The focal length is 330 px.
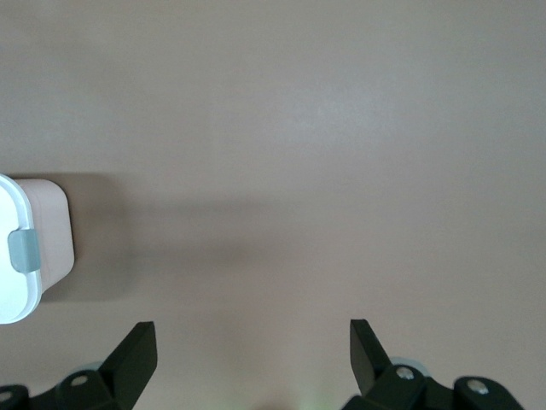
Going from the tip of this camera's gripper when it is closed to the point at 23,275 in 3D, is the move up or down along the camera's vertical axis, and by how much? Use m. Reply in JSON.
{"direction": "down", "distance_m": 0.044}

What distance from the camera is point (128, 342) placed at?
134 mm

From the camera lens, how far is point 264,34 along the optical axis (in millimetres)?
573

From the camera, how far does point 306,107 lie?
591 mm

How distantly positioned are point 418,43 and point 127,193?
1.942 feet

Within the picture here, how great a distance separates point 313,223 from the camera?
0.627m

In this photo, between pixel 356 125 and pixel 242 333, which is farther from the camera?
pixel 242 333

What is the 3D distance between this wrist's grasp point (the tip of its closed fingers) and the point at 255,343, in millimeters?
555

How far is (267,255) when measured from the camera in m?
0.640

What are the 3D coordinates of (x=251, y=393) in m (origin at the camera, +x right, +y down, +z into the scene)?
(-0.050, 0.394, 0.691)

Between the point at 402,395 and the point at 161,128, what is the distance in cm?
59.9

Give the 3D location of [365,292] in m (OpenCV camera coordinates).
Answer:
(0.178, 0.169, 0.648)

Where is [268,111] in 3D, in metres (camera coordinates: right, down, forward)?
(-0.012, -0.171, 0.595)

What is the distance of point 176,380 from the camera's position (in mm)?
690

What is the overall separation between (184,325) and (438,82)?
2.185ft

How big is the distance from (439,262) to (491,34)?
1.359ft

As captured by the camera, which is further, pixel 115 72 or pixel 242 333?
pixel 242 333

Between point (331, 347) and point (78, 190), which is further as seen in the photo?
point (331, 347)

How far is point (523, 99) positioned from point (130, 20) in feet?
2.317

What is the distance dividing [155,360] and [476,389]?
13.2 centimetres

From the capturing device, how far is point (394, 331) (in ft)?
2.165

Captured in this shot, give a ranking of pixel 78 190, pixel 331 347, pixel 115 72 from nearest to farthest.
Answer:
pixel 115 72
pixel 78 190
pixel 331 347

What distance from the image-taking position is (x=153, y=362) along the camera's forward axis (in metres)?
0.151

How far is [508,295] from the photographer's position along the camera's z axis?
64.1 cm

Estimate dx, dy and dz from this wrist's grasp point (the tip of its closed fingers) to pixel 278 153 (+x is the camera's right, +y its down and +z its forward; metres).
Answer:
(0.017, -0.157, 0.443)

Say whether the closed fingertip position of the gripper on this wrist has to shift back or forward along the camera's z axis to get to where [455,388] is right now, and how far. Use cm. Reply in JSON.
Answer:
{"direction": "back", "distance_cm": 6.5}

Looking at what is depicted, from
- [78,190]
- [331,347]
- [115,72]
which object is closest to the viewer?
[115,72]
